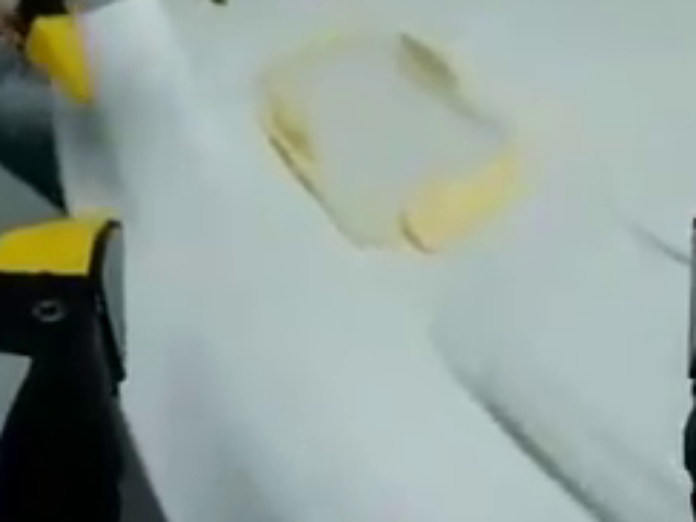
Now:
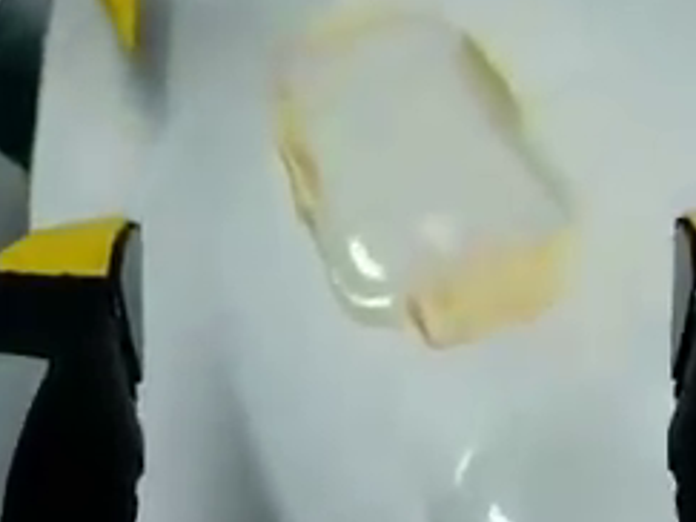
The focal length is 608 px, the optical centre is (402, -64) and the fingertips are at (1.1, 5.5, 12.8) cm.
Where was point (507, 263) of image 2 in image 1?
[472, 186]
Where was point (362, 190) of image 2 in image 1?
[347, 157]
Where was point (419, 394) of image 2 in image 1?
[420, 287]
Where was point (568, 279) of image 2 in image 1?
[521, 187]
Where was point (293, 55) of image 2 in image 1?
[270, 76]
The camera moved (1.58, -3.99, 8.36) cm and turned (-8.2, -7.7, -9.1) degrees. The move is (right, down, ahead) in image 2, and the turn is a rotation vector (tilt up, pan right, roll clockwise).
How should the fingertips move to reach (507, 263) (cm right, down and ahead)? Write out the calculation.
Same point in image 1: (472, 186)
Lens distortion: too large to triangulate
Estimated depth: about 21.7 cm
Right of the camera: about 4.2 cm
Down from the camera: about 13.2 cm
Offset = (right, down, depth) - fingertips = (4.2, 13.2, 21.7) - (1.1, 5.5, 12.8) = (3.1, 7.7, 8.9) cm
If I closed now, would that point be between the fingertips? no
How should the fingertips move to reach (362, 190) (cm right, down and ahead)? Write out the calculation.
Same point in image 1: (347, 157)
Lens distortion: significant, but it mostly cancels in the depth
With the camera's turn undone = (347, 157) rotated by (8.2, 7.7, 9.1) degrees = (403, 57)
Disparity in y = 57 - 190 = -133 px
Pixels from centre = 57 - (-64) = 121 px
Depth = (focal length * move down - pixels from centre * move ahead) / disparity = (608 * (-3.99) - 121 * 8.36) / (-133) = (-2425.92 - 1011.56) / (-133) = -3437.48 / (-133) = 25.8 cm
Right of the camera: about -1.8 cm
Down from the camera: about 11.6 cm
Offset = (right, down, depth) - fingertips = (-1.8, 11.6, 25.8) - (1.1, 5.5, 12.8) = (-2.9, 6.1, 13.0) cm
If I closed now, would that point be between the fingertips? no
